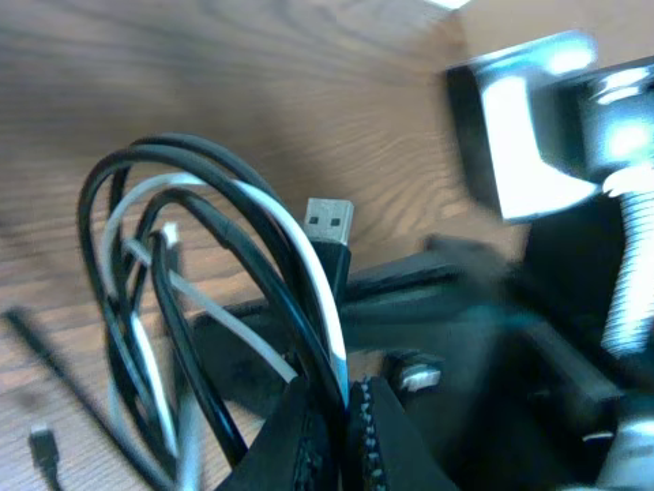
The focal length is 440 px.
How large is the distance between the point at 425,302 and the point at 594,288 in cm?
4.2

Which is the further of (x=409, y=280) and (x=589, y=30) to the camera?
(x=589, y=30)

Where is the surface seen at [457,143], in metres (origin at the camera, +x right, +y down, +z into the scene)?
(0.036, -0.028, 0.121)

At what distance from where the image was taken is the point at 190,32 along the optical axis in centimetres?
38.3

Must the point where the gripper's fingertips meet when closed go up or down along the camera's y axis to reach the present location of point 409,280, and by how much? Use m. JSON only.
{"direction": "up", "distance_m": 0.023}

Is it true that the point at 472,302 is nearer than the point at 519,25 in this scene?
Yes

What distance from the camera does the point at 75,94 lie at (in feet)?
1.000

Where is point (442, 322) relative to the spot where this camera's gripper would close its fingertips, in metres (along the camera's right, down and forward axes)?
(0.027, -0.015, 0.014)

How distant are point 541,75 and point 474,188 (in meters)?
0.034

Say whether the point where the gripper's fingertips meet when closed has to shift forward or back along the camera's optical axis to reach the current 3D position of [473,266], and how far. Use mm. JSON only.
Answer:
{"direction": "forward", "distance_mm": 52}

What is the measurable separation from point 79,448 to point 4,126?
199mm

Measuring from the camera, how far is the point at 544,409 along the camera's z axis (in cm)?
9.9

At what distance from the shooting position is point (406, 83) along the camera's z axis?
62.5cm

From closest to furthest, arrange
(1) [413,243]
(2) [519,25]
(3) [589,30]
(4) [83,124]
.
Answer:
1. (4) [83,124]
2. (1) [413,243]
3. (3) [589,30]
4. (2) [519,25]

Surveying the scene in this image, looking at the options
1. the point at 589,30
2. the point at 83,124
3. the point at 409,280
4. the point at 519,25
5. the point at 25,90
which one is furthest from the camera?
the point at 519,25

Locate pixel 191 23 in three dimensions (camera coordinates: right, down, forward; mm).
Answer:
(-117, -192, 386)

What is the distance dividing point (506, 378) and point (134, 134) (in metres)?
0.310

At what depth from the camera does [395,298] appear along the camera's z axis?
12.9cm

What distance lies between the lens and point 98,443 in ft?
0.888

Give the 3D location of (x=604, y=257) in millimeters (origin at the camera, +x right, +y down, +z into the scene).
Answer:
(66, 3, 103)

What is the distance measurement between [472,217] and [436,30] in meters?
0.324

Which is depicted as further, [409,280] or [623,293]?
[409,280]

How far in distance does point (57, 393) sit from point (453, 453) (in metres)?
0.246

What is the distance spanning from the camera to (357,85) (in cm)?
54.0

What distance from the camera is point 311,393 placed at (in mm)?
85

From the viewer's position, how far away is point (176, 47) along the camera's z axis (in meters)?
0.370

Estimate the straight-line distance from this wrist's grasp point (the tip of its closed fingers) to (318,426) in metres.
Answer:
0.018
